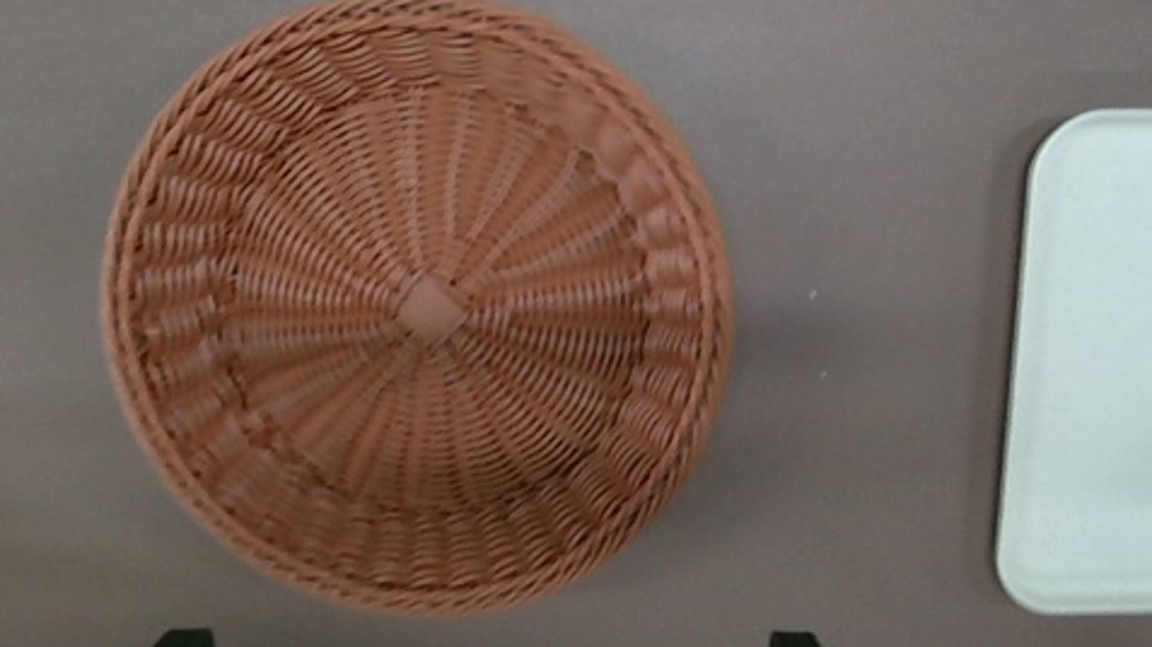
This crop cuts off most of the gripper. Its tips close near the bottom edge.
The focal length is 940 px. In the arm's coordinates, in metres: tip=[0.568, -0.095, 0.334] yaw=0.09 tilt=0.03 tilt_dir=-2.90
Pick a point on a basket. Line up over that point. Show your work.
Basket: at (421, 322)
Spot straight below the gripper: (558, 342)
Offset right in the image ≈ -0.069 m
Offset up in the image ≈ 0.010 m
Image right, in the arm's axes = (cos(yaw), sin(yaw)) = (cos(0.09), sin(0.09)) = (0.996, 0.090)
Image up, in the arm's axes = (-sin(yaw), cos(yaw)) = (-0.090, 0.996)
Move = offset right · image right + offset up · image up = -0.069 · (0.996, 0.090) + 0.010 · (-0.090, 0.996) = (-0.070, 0.004) m
New position = tip + move = (0.568, -0.095) + (-0.070, 0.004) = (0.498, -0.091) m
Length of the move = √((-0.070)² + 0.004²) = 0.070 m
Lined up before the move (within 0.02 m)? 0.070 ≥ 0.02, so no
